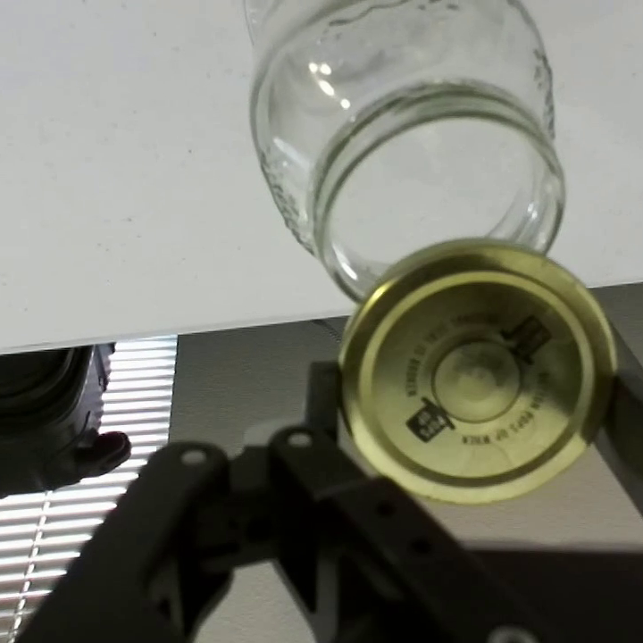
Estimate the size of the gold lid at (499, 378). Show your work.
Real size ~ 6.4 cm
Opposite edges: (344, 336), (606, 407)
Size in pixels = sqrt((606 - 344)**2 + (407 - 336)**2) = 271 px
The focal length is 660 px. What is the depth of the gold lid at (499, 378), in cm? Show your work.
Depth = focal length * real size / size in pixels = 660 * 6.4 / 271 = 15.6 cm
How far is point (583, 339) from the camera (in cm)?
15.2
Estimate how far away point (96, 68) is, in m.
0.28
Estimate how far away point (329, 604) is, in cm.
10.4
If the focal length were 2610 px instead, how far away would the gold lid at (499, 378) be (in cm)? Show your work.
Depth = focal length * real size / size in pixels = 2610 * 6.4 / 271 = 61.6 cm
